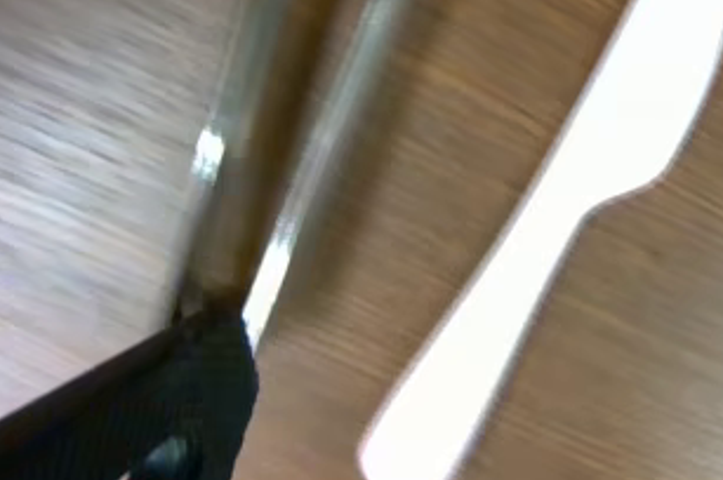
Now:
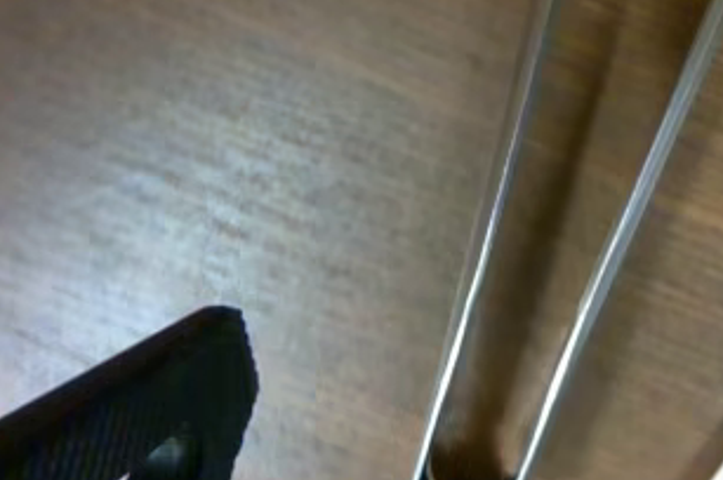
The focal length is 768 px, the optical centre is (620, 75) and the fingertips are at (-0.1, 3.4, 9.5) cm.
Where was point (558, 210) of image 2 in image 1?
[311, 66]
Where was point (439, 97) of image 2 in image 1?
out of view
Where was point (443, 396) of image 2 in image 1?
[197, 231]
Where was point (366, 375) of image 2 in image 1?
[139, 218]
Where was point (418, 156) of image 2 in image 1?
[185, 6]
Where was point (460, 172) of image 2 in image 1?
[225, 25]
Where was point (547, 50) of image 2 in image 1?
out of view
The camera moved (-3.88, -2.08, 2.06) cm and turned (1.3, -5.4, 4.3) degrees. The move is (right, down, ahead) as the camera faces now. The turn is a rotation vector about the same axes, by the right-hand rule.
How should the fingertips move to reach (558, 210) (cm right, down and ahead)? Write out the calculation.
Match in image 1: (311, 66)
Lens distortion: small
Without the rotation = (311, 66) rotated by (-1.3, 5.4, -4.3) degrees = (393, 103)
Shift in x = 393 − 558 = -165 px
Pixels from centre = 393 − 620 = -227 px
Depth = (focal length × move right − pixels from centre × move ahead) / shift = (768 × (-3.88) − (-227) × 2.06) / (-165) = (-2979.84 − (-467.62)) / (-165) = -2512.22 / (-165) = 15.2 cm
Right of the camera = (x − centre x) × depth / focal length = (558 − 620) × 15.2 / 768 = -1.2 cm
Down from the camera = (y − centre y) × depth / focal length = (210 − 75) × 15.2 / 768 = 2.7 cm
Offset = (right, down, depth) − fingertips = (-1.2, 2.7, 15.2) − (-0.1, 3.4, 9.5) = (-1.1, -0.7, 5.7) cm
Between the fingers? no
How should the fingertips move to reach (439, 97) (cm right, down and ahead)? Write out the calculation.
Match in image 1: out of view, so can't triangulate
Estimated depth ≈ 15.1 cm
Right of the camera = (x − centre x) × depth / focal length = (439 − 620) × 15.1 / 768 = -3.6 cm
Down from the camera = (y − centre y) × depth / focal length = (97 − 75) × 15.1 / 768 = 0.4 cm
Offset = (right, down, depth) − fingertips = (-3.6, 0.4, 15.1) − (-0.1, 3.4, 9.5) = (-3.5, -3.0, 5.6) cm
Between the fingers? no
